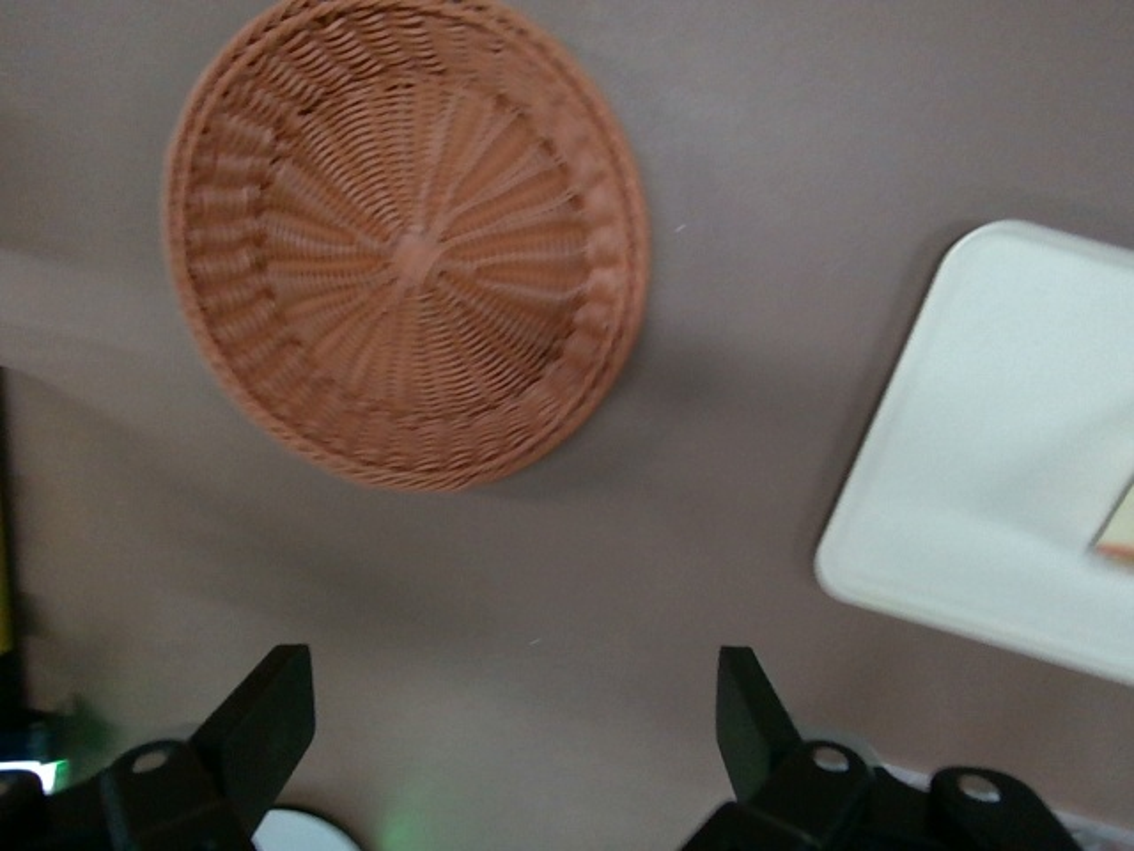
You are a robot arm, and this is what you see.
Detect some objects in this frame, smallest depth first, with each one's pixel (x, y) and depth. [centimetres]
round wicker basket: [408, 238], 44.0 cm
white plastic tray: [984, 479], 45.8 cm

